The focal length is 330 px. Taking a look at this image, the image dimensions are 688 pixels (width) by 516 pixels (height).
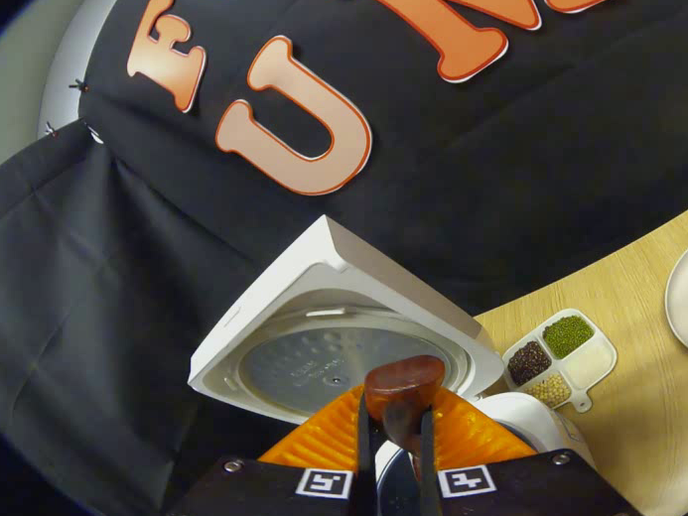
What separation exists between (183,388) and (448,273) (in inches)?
29.08

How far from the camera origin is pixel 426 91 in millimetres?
387

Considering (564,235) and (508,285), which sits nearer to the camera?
(564,235)

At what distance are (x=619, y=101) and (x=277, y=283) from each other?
504 millimetres

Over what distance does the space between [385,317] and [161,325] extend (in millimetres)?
748

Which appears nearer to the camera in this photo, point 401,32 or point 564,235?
point 401,32

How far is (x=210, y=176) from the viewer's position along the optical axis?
2.193 ft

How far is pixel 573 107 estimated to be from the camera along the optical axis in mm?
311

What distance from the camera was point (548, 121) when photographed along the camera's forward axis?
344mm

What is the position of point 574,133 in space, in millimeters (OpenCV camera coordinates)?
(330, -206, 338)

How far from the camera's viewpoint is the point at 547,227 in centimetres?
47.7

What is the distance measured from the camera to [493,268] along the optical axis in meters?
0.596

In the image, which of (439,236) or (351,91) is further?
(439,236)

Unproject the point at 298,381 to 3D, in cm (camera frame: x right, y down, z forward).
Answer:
(-4.0, 11.5, 24.2)

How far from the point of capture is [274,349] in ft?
0.686

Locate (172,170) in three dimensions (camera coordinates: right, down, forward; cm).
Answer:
(-44.8, -24.2, 69.9)

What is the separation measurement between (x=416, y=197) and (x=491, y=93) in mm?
245

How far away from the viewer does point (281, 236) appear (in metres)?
0.738

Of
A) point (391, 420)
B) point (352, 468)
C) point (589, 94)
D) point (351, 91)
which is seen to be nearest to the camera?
point (352, 468)

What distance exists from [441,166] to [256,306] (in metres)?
0.410

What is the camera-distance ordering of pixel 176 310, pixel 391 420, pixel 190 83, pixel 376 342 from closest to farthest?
pixel 391 420
pixel 376 342
pixel 190 83
pixel 176 310

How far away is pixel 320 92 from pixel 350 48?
0.324 ft

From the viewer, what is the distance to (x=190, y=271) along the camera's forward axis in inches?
30.37
